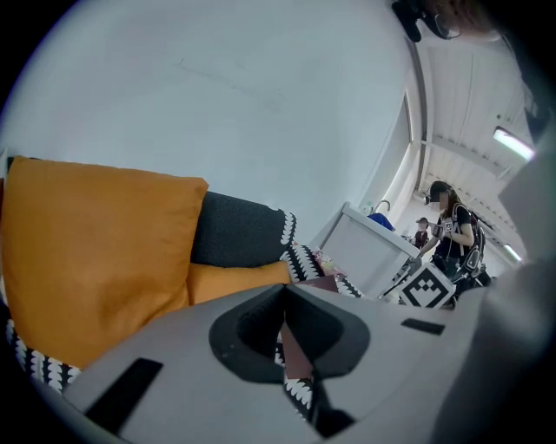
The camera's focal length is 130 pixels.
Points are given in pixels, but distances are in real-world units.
1. Calculate the distance from the point at (x=396, y=199) to the point at (x=383, y=170). No need to be exact. Reply in plain English.
Somewhere around 1394 millimetres.
2. Could you estimate how far the point at (x=396, y=199) is from the camera? No need to be exact. Reply in plain English.
It's about 2114 millimetres away.
3. If you measured straight from the point at (x=326, y=165) to the point at (x=194, y=302) with a ruler, what would you get? No need to be exact. Reply in plain English.
Just about 650 millimetres.
